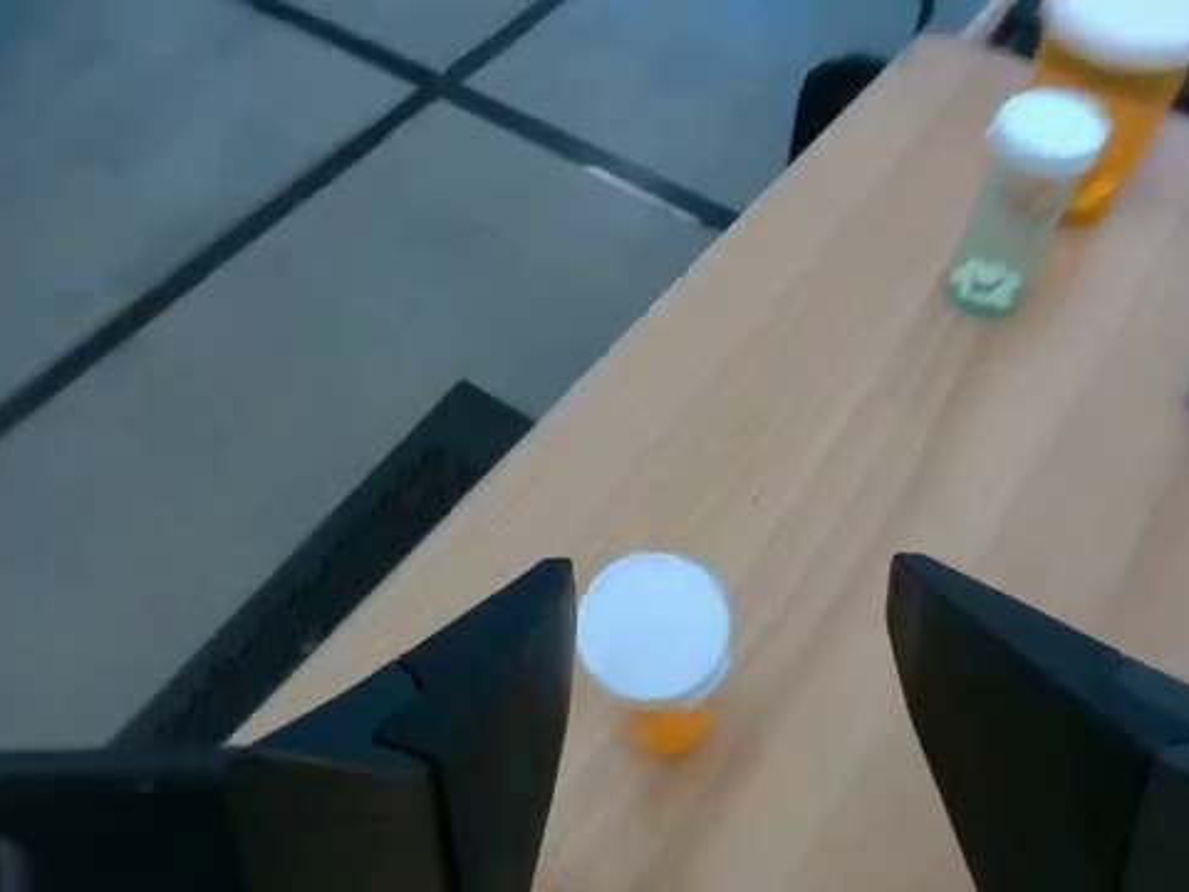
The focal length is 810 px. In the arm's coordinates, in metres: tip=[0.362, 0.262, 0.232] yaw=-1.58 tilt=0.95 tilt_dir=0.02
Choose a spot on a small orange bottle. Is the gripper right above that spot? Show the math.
Small orange bottle: pixel (657, 650)
Where the gripper would land: (724, 666)
Offset right in the image ~ -0.011 m
Offset up in the image ~ 0.003 m
Image right, in the arm's axes = (cos(yaw), sin(yaw)) = (cos(-1.58), sin(-1.58)) = (-0.009, -1.000)
Image up, in the arm's axes = (-sin(yaw), cos(yaw)) = (1.000, -0.009)
Move = offset right * image right + offset up * image up = -0.011 * (-0.009, -1.000) + 0.003 * (1.000, -0.009) = (0.003, 0.011) m
New position = tip + move = (0.362, 0.262) + (0.003, 0.011) = (0.365, 0.273) m
Length of the move = sqrt(0.003**2 + 0.011**2) = 0.011 m
Lined up (within 0.02 m)? 0.011 < 0.02, so yes
